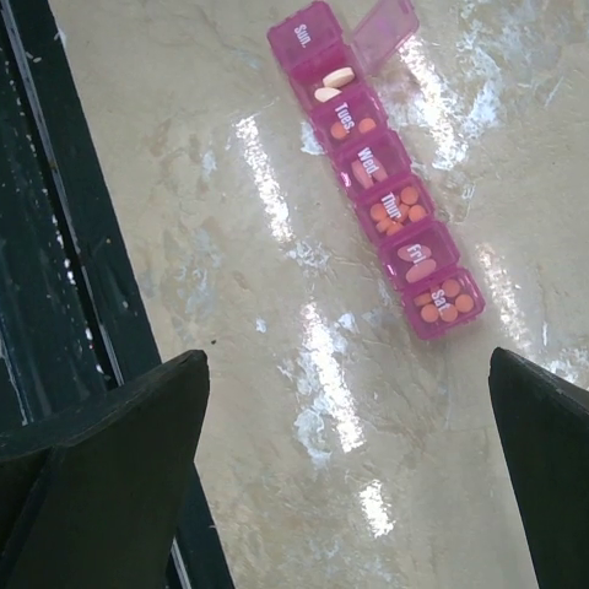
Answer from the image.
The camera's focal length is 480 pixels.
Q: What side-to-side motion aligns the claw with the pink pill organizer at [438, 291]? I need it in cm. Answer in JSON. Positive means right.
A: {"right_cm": 4.7}
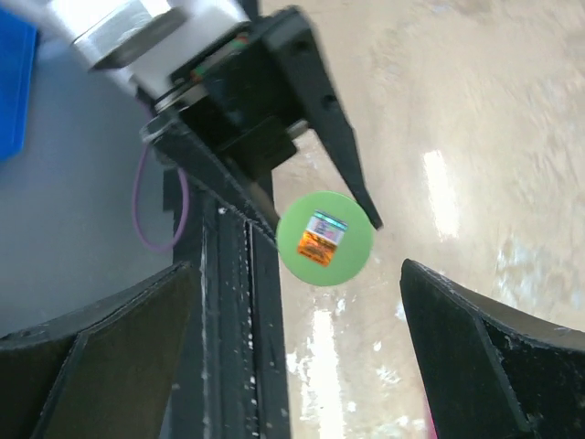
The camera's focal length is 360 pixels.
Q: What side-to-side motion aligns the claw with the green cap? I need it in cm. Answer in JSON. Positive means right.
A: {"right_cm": 1.5}
